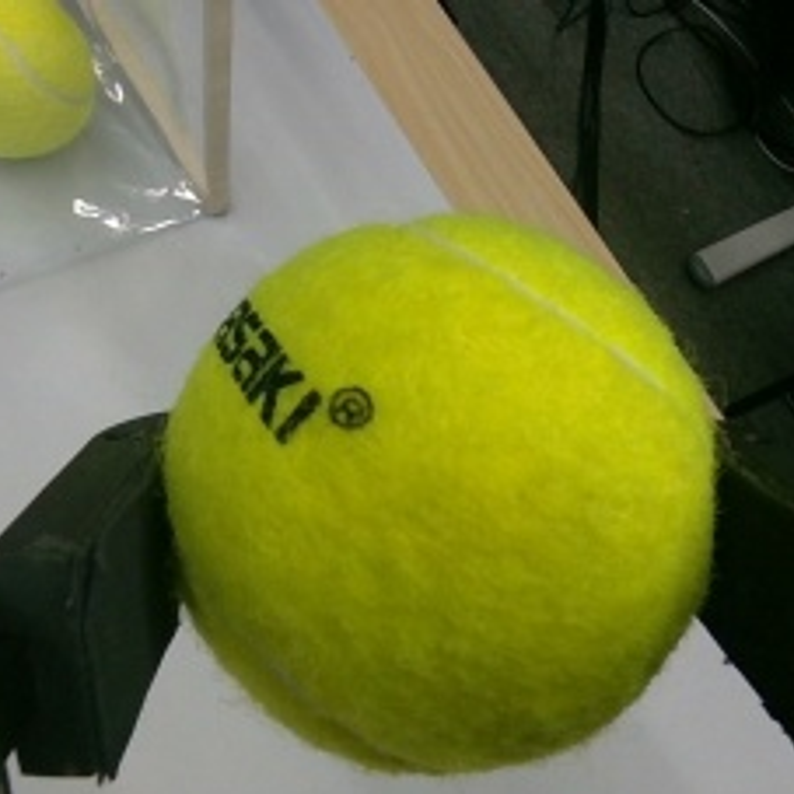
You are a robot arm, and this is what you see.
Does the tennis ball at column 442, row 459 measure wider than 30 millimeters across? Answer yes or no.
Yes.

